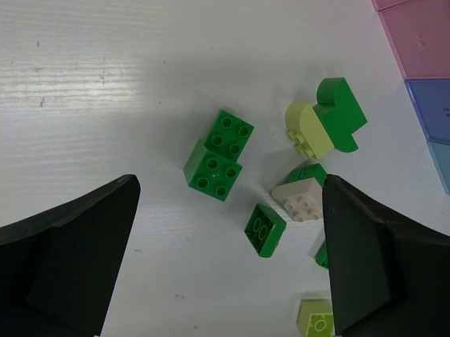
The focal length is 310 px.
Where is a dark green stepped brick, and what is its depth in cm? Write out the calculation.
Pixel: (266, 226)
Edge pixels: (255, 249), (274, 210)
Apparent size = √((274 − 255)² + (249 − 210)²) = 43 px
Real size ≈ 4.0 cm
Depth = focal length × real size / apparent size = 310 × 4.0 / 43 = 28.8 cm
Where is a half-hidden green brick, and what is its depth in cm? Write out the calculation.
Pixel: (211, 174)
Edge pixels: (200, 190), (220, 155)
Apparent size = √((220 − 200)² + (190 − 155)²) = 40 px
Real size ≈ 3.0 cm
Depth = focal length × real size / apparent size = 310 × 3.0 / 40 = 23.2 cm
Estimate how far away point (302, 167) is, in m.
0.31
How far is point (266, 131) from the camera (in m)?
0.29
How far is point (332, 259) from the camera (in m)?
0.12
